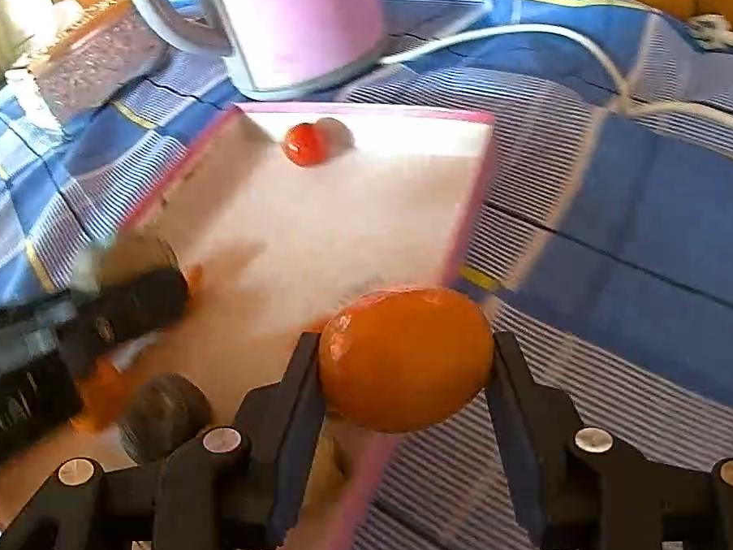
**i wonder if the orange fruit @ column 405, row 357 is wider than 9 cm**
No

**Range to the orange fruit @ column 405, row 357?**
~10 cm

